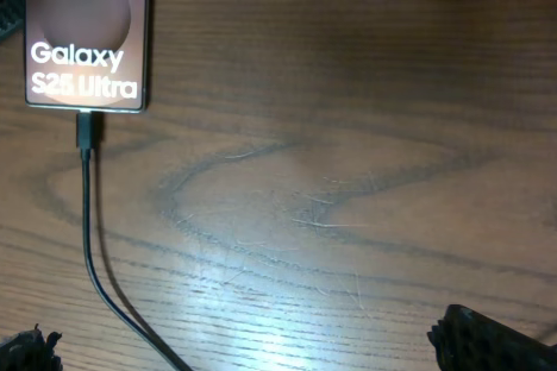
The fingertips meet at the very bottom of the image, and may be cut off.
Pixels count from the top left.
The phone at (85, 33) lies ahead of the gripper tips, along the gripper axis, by 201 millimeters.
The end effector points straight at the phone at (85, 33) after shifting 96 millimeters to the left and 73 millimeters up.
